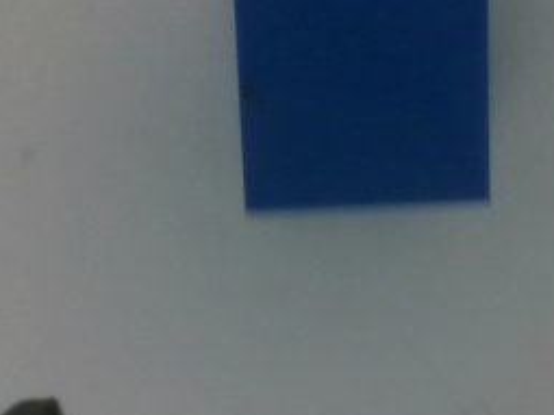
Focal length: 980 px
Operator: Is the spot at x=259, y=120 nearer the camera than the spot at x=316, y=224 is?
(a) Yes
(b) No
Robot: a
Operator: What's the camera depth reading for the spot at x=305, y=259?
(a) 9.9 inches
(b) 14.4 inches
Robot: a
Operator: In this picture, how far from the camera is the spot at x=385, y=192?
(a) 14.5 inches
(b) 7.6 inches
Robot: b
